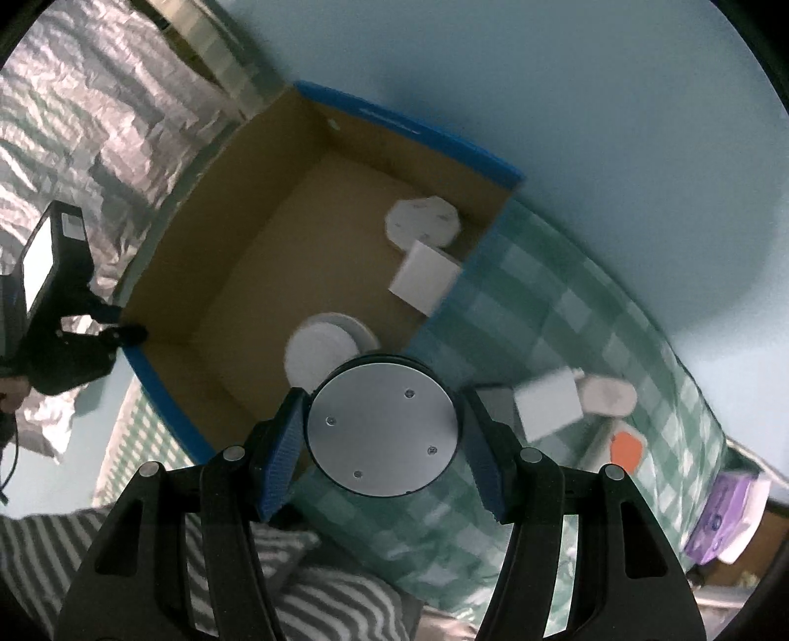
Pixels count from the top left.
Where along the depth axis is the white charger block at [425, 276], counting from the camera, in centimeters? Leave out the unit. 25.0
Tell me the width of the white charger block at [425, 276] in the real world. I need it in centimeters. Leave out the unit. 4.5
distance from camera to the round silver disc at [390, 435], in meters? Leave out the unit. 0.108
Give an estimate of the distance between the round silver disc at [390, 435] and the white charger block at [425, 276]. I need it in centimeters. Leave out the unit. 16.6
